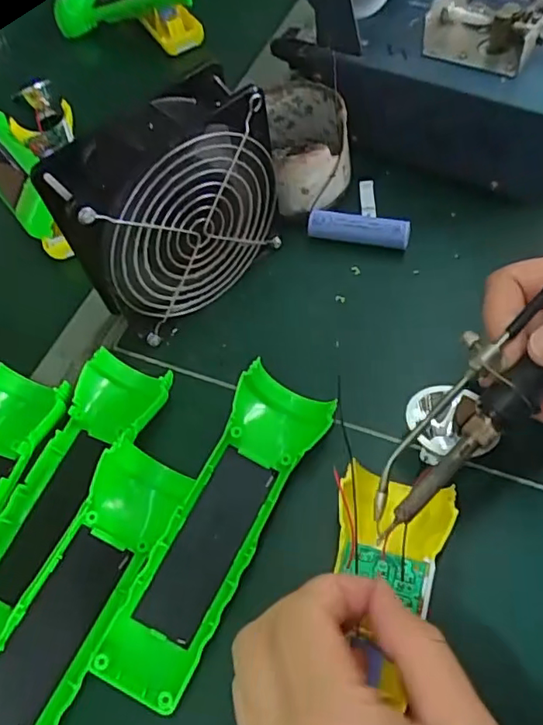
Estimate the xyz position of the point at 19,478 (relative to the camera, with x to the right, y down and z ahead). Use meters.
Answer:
(-0.132, 0.061, 0.294)

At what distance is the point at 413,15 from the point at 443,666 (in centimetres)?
38.4

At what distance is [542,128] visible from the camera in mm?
325

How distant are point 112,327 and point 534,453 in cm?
25.8

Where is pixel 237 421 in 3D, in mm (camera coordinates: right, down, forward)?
(-17, 30, 287)

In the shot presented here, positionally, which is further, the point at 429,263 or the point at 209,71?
the point at 429,263

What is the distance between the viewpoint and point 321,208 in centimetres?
38.5

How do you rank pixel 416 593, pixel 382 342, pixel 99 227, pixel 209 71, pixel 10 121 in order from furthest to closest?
1. pixel 10 121
2. pixel 382 342
3. pixel 209 71
4. pixel 99 227
5. pixel 416 593

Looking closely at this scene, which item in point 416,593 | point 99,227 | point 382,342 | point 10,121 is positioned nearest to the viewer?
point 416,593

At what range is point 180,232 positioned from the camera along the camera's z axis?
305mm

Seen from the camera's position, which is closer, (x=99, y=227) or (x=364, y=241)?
(x=99, y=227)

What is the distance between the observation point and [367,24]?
1.238 feet

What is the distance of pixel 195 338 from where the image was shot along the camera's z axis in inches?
13.82

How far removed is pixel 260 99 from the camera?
0.285 m

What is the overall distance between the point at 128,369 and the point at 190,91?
0.517ft

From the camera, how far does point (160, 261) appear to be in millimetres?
310

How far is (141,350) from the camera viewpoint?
35.0 cm

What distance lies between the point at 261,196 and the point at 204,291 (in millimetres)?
67

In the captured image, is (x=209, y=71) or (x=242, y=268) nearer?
(x=209, y=71)

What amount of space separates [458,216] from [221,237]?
0.546ft

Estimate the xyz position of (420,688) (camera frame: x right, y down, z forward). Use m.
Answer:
(0.048, 0.105, 0.182)

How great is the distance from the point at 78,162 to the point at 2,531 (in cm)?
18.9

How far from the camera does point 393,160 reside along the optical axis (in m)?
0.411
